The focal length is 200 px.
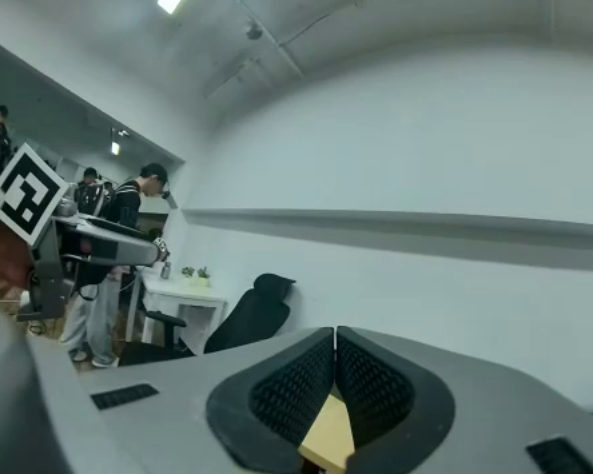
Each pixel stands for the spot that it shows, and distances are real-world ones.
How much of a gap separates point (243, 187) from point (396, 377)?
1.79m

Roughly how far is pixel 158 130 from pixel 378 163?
118.87 inches

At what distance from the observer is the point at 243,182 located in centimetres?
174.7

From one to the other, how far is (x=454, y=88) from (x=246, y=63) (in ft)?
7.18

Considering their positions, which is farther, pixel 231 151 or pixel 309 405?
pixel 231 151

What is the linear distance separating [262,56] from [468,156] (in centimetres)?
229.0

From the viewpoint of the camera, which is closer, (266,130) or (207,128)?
(266,130)

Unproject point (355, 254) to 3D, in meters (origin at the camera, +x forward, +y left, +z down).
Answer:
(1.065, -0.322, 0.097)

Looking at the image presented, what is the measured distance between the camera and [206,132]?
9.645 ft

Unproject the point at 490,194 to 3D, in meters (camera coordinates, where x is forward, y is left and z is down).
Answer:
(0.558, -0.756, -0.166)

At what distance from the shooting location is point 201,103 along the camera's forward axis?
9.049ft

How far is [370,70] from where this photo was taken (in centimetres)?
122.3

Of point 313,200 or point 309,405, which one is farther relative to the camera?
point 313,200

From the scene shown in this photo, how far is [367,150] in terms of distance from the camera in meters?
1.01

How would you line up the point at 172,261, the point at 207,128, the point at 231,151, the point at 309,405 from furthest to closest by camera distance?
the point at 207,128 → the point at 172,261 → the point at 231,151 → the point at 309,405

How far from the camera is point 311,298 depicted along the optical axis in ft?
3.81

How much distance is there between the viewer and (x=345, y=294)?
3.397 ft

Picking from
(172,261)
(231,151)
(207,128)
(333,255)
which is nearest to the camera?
(333,255)

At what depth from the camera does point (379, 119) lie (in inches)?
40.18

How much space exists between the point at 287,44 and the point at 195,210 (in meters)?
2.02

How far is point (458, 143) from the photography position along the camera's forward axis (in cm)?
68.5

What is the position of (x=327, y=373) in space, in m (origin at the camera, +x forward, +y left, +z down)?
(0.099, -0.015, 0.075)

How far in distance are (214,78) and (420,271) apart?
3.42m
